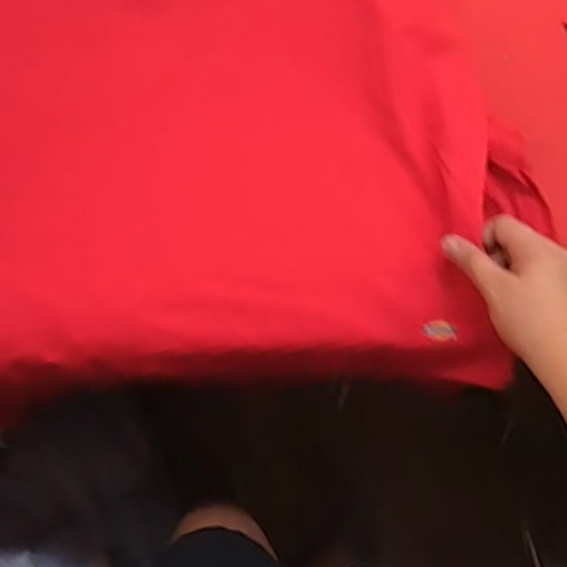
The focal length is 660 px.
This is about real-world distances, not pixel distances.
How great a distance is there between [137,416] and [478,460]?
2.302ft

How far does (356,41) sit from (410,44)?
0.154 ft

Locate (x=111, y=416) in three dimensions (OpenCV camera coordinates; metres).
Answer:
(-0.299, 0.229, 1.151)

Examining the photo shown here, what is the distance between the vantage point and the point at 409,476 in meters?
1.454

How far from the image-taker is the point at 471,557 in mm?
1426

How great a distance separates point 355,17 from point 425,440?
106.2 cm

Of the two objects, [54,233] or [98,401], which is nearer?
[54,233]

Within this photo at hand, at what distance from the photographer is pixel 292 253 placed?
2.010 feet

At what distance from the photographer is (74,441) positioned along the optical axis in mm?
1086

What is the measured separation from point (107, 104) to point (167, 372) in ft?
0.839

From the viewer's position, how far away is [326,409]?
1432 millimetres

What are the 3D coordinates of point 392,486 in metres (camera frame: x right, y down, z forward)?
(0.219, 0.413, 1.446)

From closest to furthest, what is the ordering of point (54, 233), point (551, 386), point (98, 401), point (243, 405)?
point (551, 386) → point (54, 233) → point (98, 401) → point (243, 405)

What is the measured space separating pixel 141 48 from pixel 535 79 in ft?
1.221

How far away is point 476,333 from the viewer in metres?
0.577

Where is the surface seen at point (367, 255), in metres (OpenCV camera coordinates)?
(0.073, -0.026, 0.594)

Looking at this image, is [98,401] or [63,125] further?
[98,401]

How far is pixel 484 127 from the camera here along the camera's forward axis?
22.82 inches

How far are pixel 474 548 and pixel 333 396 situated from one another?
1.304 feet

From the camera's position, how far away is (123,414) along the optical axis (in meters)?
1.177

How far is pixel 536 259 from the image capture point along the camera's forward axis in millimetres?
504

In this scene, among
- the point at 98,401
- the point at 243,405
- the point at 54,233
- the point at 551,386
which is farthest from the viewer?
the point at 243,405
